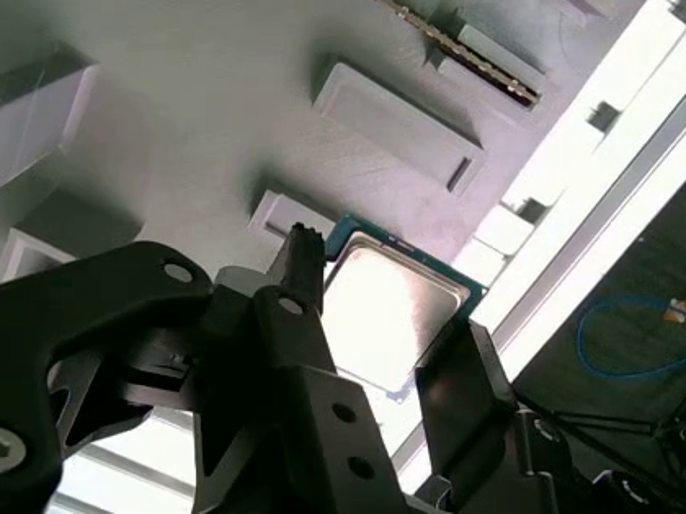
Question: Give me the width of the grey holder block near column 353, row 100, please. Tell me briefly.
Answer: Just about 1.7 cm.

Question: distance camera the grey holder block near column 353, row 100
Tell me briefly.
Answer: Roughly 20.8 cm from the viewpoint.

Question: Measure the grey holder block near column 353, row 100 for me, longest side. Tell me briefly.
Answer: Best guess, 5.9 cm.

